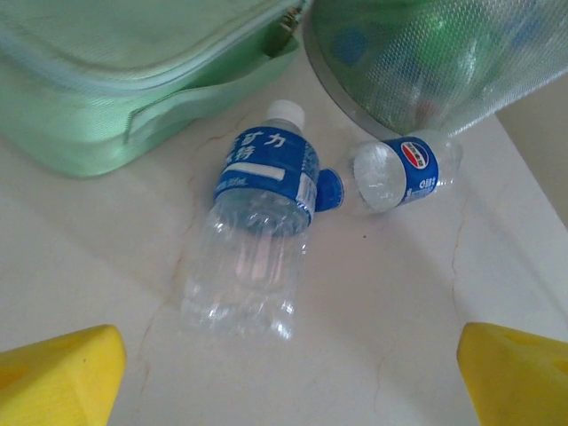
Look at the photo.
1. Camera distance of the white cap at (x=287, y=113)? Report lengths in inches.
Close to 9.5 inches.
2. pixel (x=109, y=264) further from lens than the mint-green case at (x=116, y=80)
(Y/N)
Y
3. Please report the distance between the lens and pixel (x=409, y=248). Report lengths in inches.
Its depth is about 12.5 inches.
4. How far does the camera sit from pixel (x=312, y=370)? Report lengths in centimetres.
I'd say 23.1 centimetres.
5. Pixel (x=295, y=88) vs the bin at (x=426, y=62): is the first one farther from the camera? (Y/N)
Y
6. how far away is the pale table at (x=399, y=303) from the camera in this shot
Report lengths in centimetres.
Maybe 28.8 centimetres.
